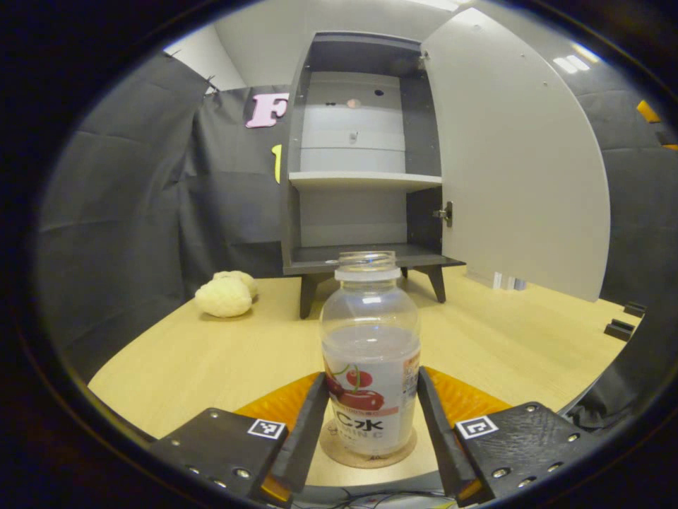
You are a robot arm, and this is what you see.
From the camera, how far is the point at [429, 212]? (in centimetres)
55.5 centimetres
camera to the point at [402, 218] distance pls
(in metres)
0.727 metres
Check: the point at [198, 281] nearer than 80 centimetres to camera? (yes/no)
No
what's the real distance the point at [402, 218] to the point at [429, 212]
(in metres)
0.175 metres
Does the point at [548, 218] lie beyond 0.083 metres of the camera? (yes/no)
Yes
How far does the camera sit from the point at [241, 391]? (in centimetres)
24.3 centimetres
